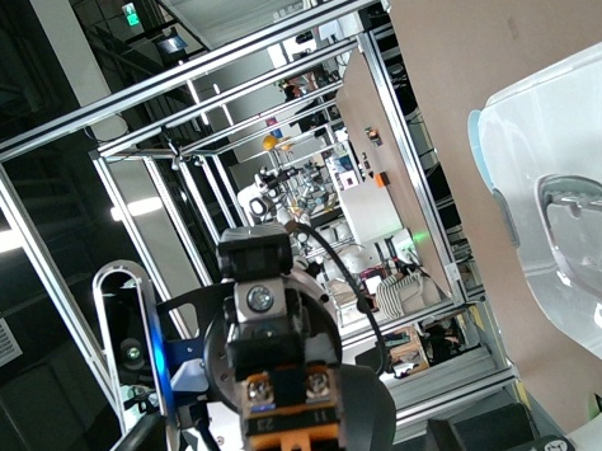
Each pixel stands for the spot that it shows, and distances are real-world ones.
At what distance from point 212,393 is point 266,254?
14.6 centimetres

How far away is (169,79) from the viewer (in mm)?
1354

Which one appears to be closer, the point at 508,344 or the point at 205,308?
the point at 205,308

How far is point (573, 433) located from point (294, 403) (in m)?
0.73

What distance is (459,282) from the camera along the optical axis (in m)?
1.71

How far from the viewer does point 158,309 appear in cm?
32.3

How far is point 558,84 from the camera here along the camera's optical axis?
0.901 ft

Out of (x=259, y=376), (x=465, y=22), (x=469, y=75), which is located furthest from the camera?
(x=469, y=75)

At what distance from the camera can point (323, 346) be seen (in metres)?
0.23

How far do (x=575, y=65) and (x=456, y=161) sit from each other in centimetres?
92.7

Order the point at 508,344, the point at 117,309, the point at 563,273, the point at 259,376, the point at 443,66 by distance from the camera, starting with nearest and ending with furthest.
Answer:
the point at 259,376 < the point at 117,309 < the point at 563,273 < the point at 443,66 < the point at 508,344

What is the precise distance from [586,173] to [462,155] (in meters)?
0.83

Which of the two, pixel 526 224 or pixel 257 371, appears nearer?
pixel 257 371

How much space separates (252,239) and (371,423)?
0.738ft

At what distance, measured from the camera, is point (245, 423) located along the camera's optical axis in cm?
20.2

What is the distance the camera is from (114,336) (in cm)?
31.5

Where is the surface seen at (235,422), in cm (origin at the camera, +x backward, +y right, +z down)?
(-35.4, -4.8, 14.4)

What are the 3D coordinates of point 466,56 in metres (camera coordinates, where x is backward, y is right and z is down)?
(-0.829, 0.280, -0.285)

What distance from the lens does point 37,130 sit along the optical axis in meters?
1.41

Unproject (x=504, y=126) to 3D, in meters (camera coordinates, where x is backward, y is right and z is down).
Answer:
(-0.369, 0.155, -0.075)

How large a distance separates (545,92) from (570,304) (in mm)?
182

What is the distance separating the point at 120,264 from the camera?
315mm

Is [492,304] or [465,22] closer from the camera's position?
[465,22]
